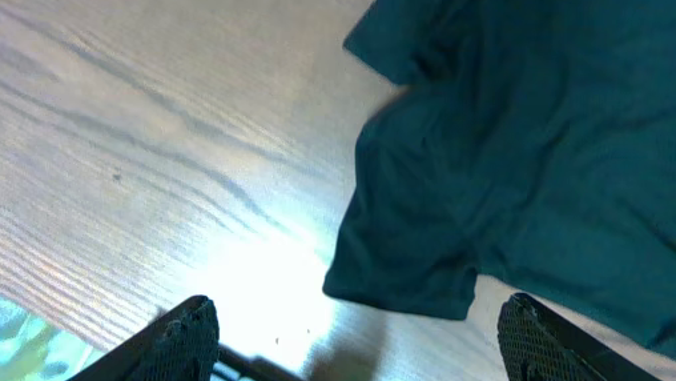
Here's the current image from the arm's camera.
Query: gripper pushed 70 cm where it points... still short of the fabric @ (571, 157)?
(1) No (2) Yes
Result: 1
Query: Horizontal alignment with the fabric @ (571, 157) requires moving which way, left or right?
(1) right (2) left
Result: 1
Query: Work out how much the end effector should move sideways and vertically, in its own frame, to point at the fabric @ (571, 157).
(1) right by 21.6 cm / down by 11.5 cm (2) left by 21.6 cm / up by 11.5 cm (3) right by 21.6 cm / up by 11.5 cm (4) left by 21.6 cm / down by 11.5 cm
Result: 1
